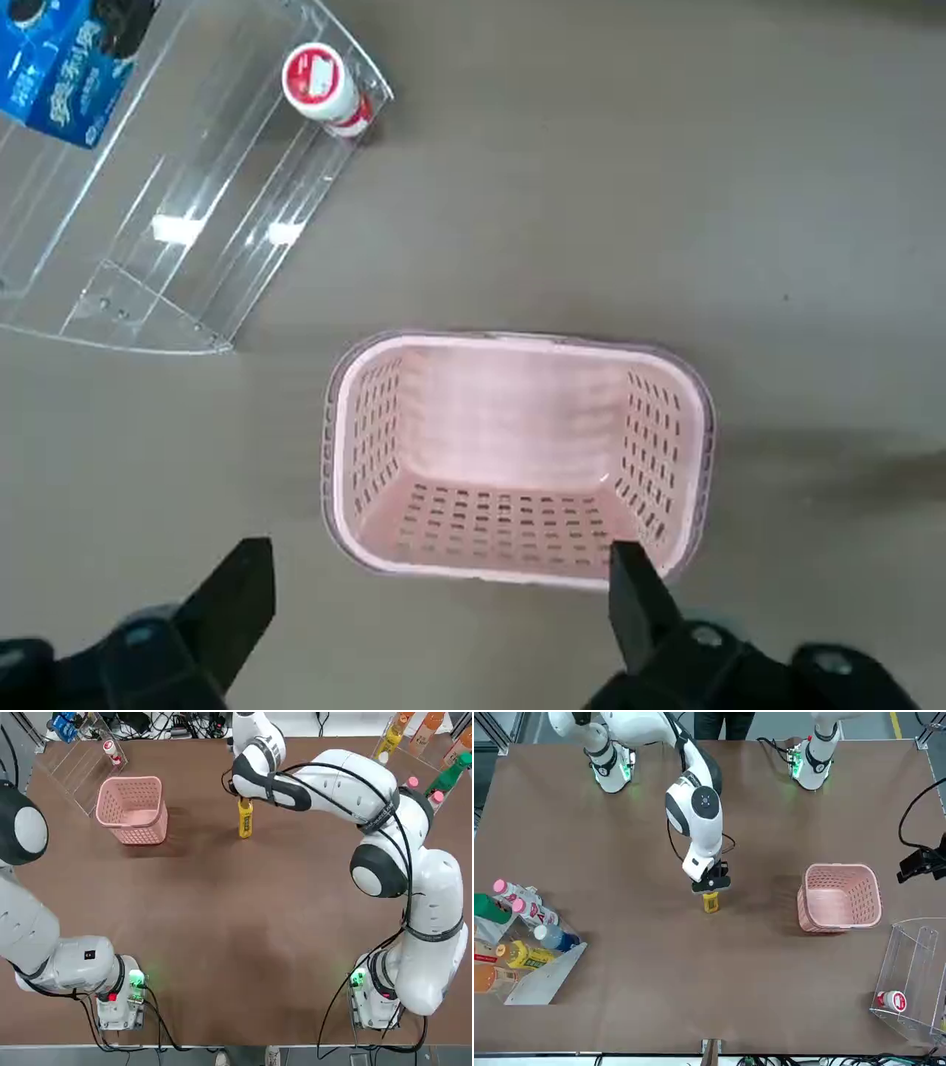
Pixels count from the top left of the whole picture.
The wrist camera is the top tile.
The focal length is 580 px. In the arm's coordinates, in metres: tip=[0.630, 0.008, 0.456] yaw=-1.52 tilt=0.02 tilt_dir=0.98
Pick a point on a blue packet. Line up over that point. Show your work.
Blue packet: pixel (66, 82)
Where the gripper would land: (482, 362)
Gap right in the picture ≈ -0.248 m
Gap up in the picture ≈ 0.201 m
Picture right, in the arm's axes = (cos(yaw), sin(yaw)) = (cos(-1.52), sin(-1.52)) = (0.051, -0.999)
Picture up, in the arm's axes = (-sin(yaw), cos(yaw)) = (0.999, 0.051)
Move = gap right × picture right + gap up × picture up = -0.248 × (0.051, -0.999) + 0.201 × (0.999, 0.051) = (0.188, 0.258) m
Goal = tip + move = (0.630, 0.008) + (0.188, 0.258) = (0.818, 0.266) m
Length of the move = √(0.188² + 0.258²) = 0.319 m
Already lined up (within 0.02 m)? 0.319 ≥ 0.02, so no
